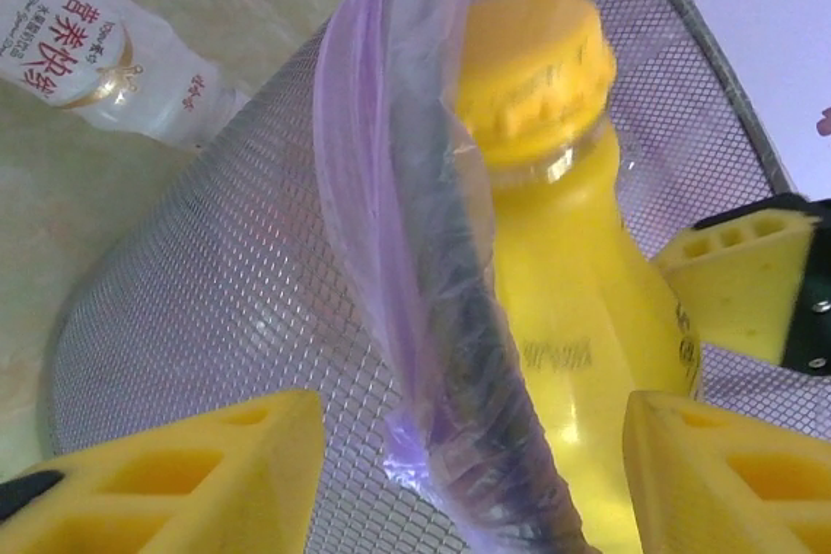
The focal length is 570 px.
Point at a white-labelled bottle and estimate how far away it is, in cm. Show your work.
Position in the image: (104, 51)
Opposite edges: (67, 109), (130, 2)
Size in the image = √((130 − 67)² + (109 − 2)²) = 124 px
Real size ≈ 6.1 cm
Distance = focal length × real size ÷ size in the image = 570 × 6.1 ÷ 124 = 28.0 cm
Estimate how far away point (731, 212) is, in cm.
20.6
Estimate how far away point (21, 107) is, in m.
0.29
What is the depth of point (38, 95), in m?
0.27
